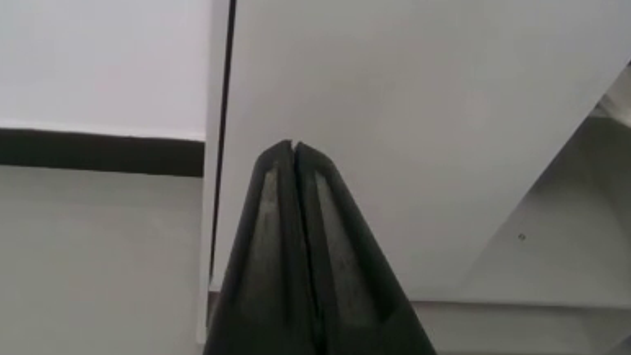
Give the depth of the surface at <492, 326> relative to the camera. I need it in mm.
683 millimeters.

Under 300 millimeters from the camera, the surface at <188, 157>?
No.

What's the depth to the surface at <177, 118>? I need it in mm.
661 millimeters.

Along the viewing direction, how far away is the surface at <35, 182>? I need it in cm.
66.5 centimeters.

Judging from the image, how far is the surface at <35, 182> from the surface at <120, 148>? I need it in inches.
4.9 inches.

